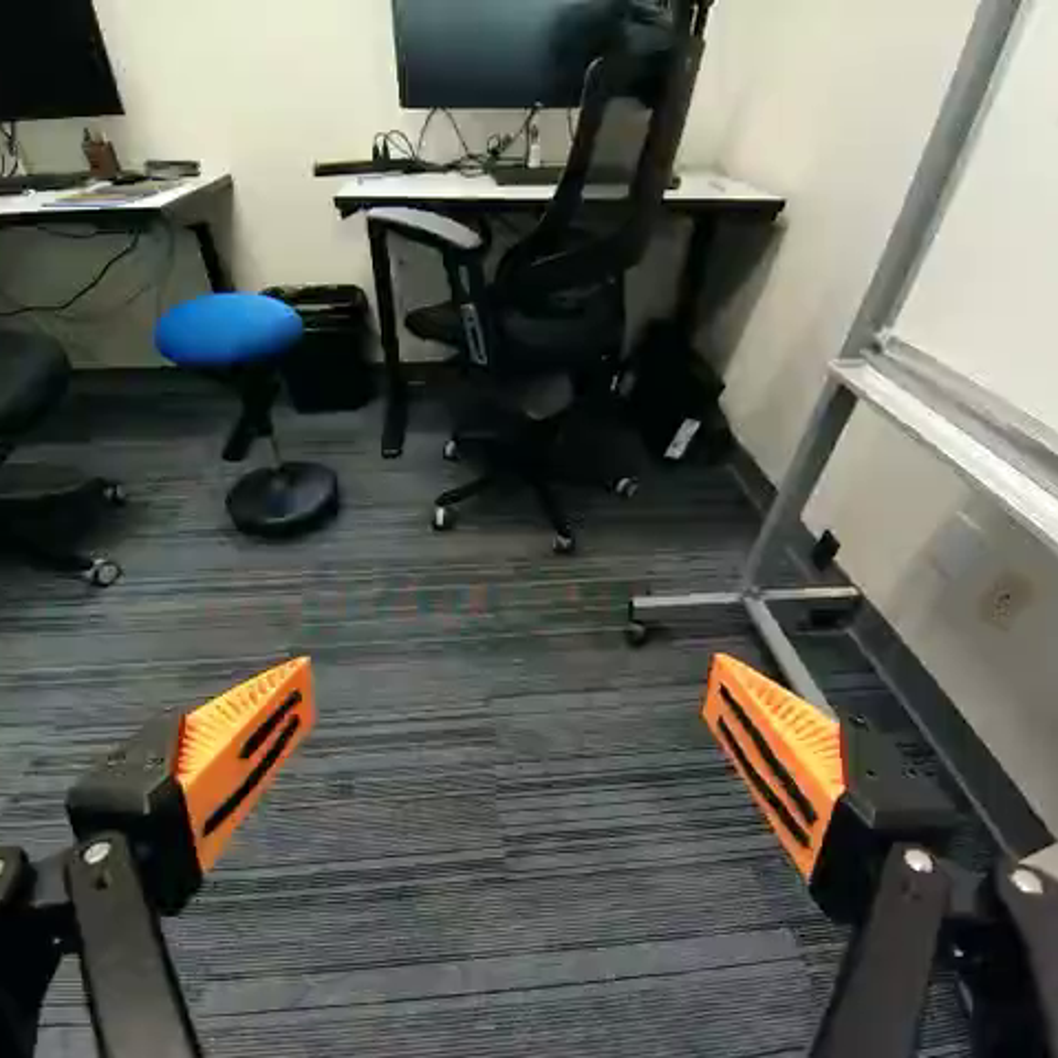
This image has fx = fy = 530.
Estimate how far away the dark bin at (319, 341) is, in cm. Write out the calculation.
Actual span ≈ 44.3 cm
Edges: (315, 288), (326, 411)
Span in the image = √((326 − 315)² + (411 − 288)²) = 123 px
Distance from the camera = focal length × actual span ÷ span in the image = 530 × 44.3 ÷ 123 = 190.9 cm
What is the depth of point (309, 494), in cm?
153.8
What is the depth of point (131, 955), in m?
0.087
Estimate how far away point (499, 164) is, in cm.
167.3
